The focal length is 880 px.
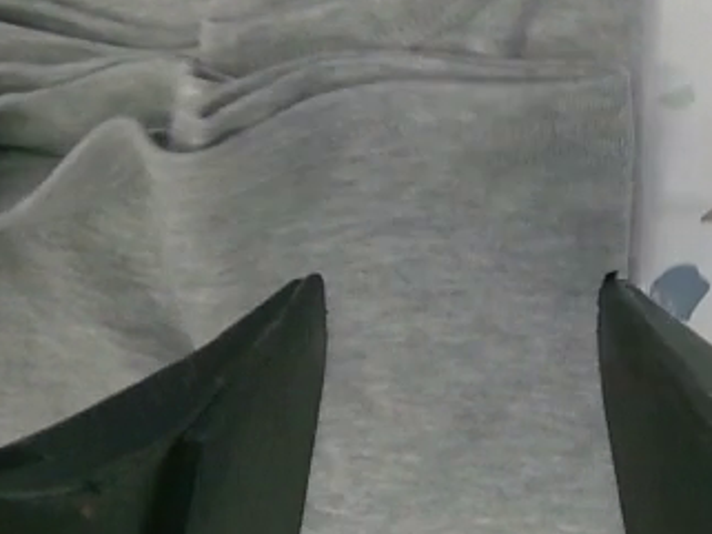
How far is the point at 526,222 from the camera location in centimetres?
19.8

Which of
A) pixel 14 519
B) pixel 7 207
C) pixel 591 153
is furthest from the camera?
pixel 7 207

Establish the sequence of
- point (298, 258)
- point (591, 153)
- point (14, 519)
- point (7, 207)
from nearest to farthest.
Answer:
point (14, 519), point (591, 153), point (298, 258), point (7, 207)

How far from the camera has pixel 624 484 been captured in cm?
12.0

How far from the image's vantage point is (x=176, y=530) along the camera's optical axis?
0.251ft

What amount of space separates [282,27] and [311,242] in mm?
52

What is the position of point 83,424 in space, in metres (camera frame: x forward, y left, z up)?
(0.091, 0.026, -0.015)

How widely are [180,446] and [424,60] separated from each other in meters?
0.136

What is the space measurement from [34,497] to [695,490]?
59 millimetres

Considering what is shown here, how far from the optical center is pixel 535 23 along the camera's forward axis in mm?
189

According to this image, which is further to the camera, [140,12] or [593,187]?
[140,12]

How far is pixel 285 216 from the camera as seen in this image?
0.689ft

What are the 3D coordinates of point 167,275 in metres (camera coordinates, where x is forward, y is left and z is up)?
(0.229, 0.047, -0.002)

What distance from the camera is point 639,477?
109 millimetres

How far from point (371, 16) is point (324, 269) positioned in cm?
6.2

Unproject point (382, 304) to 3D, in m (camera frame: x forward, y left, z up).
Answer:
(0.217, -0.007, -0.009)

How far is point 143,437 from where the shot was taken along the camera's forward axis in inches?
3.35

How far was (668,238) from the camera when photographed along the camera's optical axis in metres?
0.193

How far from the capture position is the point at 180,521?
78 mm

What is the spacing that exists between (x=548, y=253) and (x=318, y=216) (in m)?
0.055

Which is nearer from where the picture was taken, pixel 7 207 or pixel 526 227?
pixel 526 227

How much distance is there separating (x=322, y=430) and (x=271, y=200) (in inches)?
2.64

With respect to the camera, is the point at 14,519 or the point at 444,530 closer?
the point at 14,519
